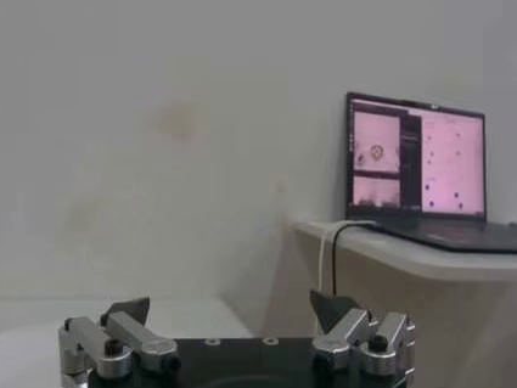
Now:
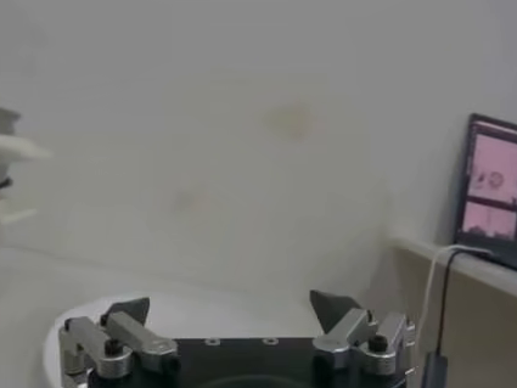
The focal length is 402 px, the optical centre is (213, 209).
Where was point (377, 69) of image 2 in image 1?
[252, 61]
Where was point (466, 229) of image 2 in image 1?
[356, 202]
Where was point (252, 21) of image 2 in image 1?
[117, 25]
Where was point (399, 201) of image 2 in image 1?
[292, 185]
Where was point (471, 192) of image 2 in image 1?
[356, 167]
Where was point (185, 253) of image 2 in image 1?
[86, 271]
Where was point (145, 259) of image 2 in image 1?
[43, 284]
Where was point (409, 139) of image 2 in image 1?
[292, 124]
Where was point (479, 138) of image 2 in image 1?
[357, 115]
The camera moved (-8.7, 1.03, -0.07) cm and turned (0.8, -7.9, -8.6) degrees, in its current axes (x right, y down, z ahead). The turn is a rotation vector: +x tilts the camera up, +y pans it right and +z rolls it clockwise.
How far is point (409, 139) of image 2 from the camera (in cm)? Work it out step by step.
Match in image 1: (292, 124)
Lens distortion: small
Corrected for the turn = (292, 124) rotated by (-0.8, 7.9, 8.6) degrees = (363, 144)
Parallax in x = 363 - 409 = -46 px
Pixels from centre = 363 - 213 = 150 px
Depth = (focal length * move right - pixels from centre * move ahead) / parallax = (402 * (-8.7) - 150 * (-0.07)) / (-46) = (-3497.4 - (-10.5)) / (-46) = -3486.9 / (-46) = 75.8 cm
